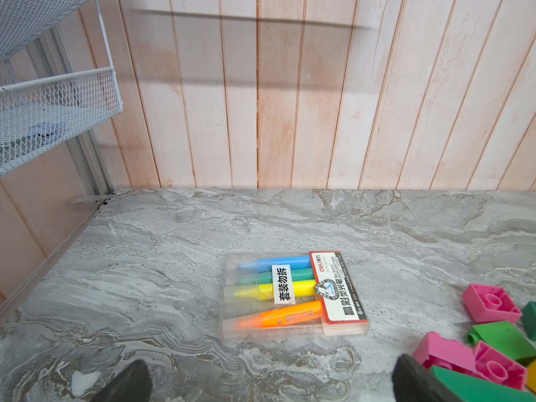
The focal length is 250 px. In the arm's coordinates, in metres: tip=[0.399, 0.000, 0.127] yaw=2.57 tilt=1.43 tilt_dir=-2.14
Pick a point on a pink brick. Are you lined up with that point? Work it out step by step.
Pink brick: at (489, 303)
Going straight down, the gripper lands: below the picture
Error right in the picture ≈ 0.217 m
Error up in the picture ≈ 0.111 m
Picture right, in the arm's axes = (cos(yaw), sin(yaw)) = (cos(2.57), sin(2.57)) = (-0.841, 0.541)
Picture up, in the arm's axes = (-sin(yaw), cos(yaw)) = (-0.541, -0.841)
Move = error right * picture right + error up * picture up = 0.217 * (-0.841, 0.541) + 0.111 * (-0.541, -0.841) = (-0.243, 0.024) m
Goal = tip + move = (0.399, 0.000) + (-0.243, 0.024) = (0.156, 0.024) m
Distance to move = sqrt((-0.243)^2 + 0.024^2) = 0.244 m
Lined up (within 0.02 m)? 0.244 >= 0.02, so no
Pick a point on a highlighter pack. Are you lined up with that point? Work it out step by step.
Highlighter pack: at (289, 294)
Going straight down, the gripper lands: below the picture
Error right in the picture ≈ 0.021 m
Error up in the picture ≈ 0.118 m
Picture right, in the arm's axes = (cos(yaw), sin(yaw)) = (cos(2.57), sin(2.57)) = (-0.841, 0.541)
Picture up, in the arm's axes = (-sin(yaw), cos(yaw)) = (-0.541, -0.841)
Move = error right * picture right + error up * picture up = 0.021 * (-0.841, 0.541) + 0.118 * (-0.541, -0.841) = (-0.081, -0.088) m
Goal = tip + move = (0.399, 0.000) + (-0.081, -0.088) = (0.318, -0.088) m
Distance to move = sqrt((-0.081)^2 + (-0.088)^2) = 0.120 m
Lined up (within 0.02 m)? 0.120 >= 0.02, so no
